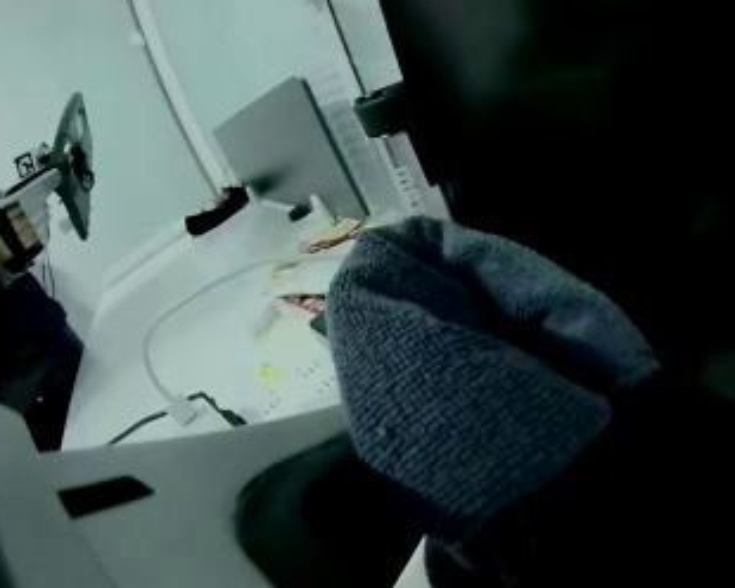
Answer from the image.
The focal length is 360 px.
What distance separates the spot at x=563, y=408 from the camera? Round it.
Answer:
About 6 centimetres
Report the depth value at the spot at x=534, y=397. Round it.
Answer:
About 6 centimetres
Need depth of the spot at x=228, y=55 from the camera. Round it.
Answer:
About 71 centimetres
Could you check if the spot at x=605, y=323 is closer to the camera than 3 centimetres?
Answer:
Nope
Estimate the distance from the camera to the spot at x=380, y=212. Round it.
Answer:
About 57 centimetres
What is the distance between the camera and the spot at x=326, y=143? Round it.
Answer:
About 51 centimetres
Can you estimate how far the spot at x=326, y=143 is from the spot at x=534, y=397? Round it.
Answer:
About 51 centimetres
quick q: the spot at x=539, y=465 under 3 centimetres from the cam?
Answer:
Nope
